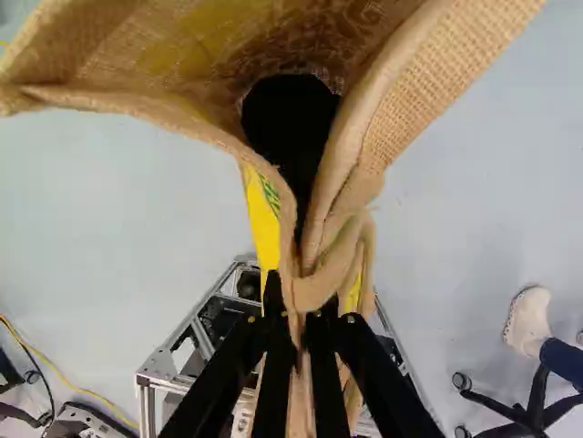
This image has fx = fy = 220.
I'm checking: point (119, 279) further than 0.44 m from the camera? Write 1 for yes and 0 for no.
1
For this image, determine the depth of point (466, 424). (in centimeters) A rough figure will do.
109 cm.
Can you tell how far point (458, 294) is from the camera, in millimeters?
About 888 mm.
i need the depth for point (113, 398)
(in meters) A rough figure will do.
It's about 1.20 m away.
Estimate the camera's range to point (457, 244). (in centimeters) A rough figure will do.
It's 83 cm away.
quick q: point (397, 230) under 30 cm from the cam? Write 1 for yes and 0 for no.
0
